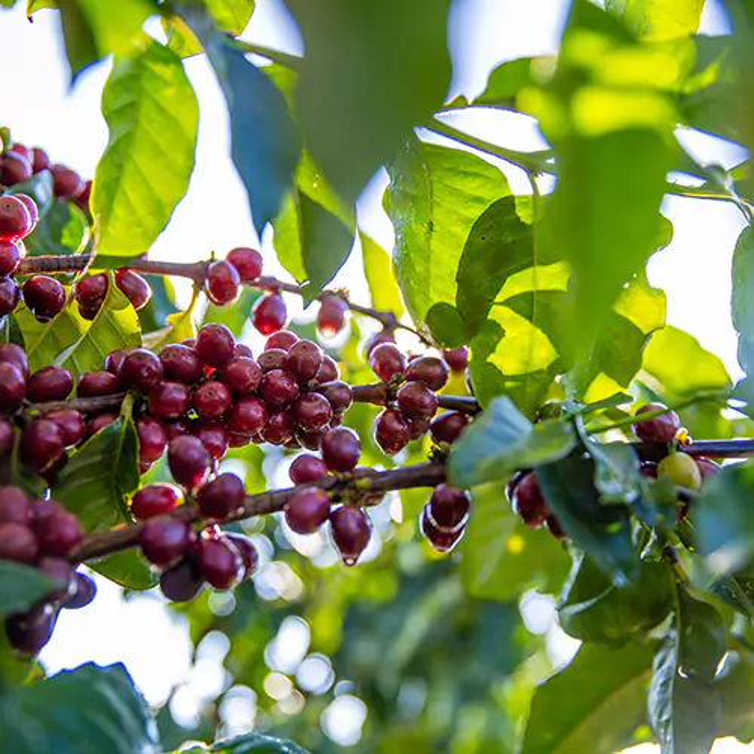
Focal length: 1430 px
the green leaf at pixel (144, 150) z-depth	0.407 m
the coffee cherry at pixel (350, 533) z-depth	0.372 m
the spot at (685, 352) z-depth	0.537 m
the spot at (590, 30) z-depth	0.313 m
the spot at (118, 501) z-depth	0.382 m
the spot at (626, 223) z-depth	0.300 m
